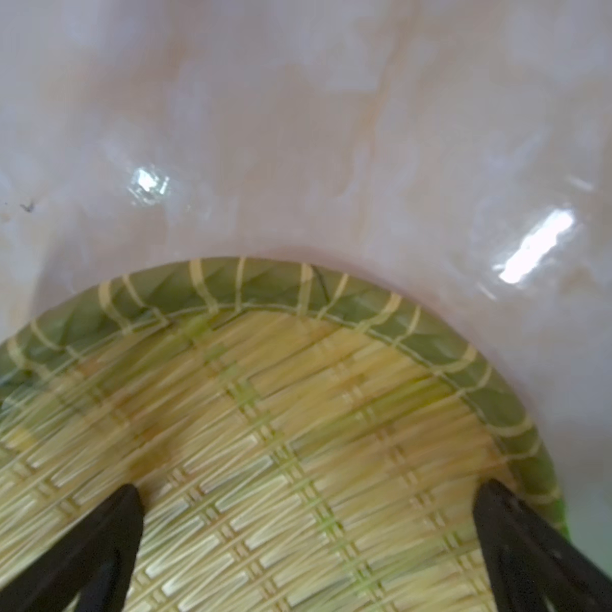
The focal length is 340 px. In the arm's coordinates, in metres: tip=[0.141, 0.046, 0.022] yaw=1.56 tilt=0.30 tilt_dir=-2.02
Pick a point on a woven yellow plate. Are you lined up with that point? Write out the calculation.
Woven yellow plate: pixel (304, 424)
Going straight down, the gripper lands at: (305, 496)
Gap right in the image ~ -0.001 m
Gap up in the image ~ 0.021 m
Image right, in the arm's axes = (cos(yaw), sin(yaw)) = (cos(1.56), sin(1.56)) = (0.011, 1.000)
Image up, in the arm's axes = (-sin(yaw), cos(yaw)) = (-1.000, 0.011)
Move = gap right * image right + gap up * image up = -0.001 * (0.011, 1.000) + 0.021 * (-1.000, 0.011) = (-0.021, -0.001) m
New position = tip + move = (0.141, 0.046) + (-0.021, -0.001) = (0.120, 0.045) m
Length of the move = sqrt((-0.021)**2 + (-0.001)**2) = 0.021 m
Lined up (within 0.02 m)? 0.021 >= 0.02, so no
